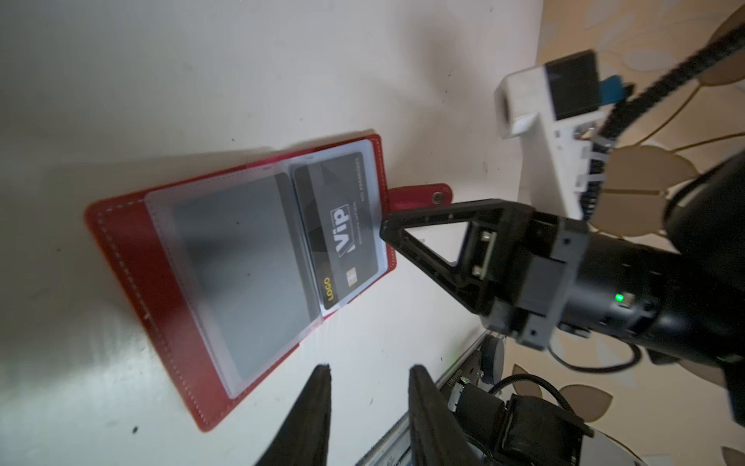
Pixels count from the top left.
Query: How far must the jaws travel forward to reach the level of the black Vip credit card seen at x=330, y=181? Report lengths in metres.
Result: 0.095 metres
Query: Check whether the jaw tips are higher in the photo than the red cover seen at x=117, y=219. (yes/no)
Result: no
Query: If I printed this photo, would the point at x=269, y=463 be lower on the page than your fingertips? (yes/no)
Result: yes
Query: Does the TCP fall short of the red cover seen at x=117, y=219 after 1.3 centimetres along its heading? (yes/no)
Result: yes
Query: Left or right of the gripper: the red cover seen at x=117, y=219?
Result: left
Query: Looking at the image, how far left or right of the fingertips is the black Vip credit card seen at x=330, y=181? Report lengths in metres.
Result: left by 0.026 metres
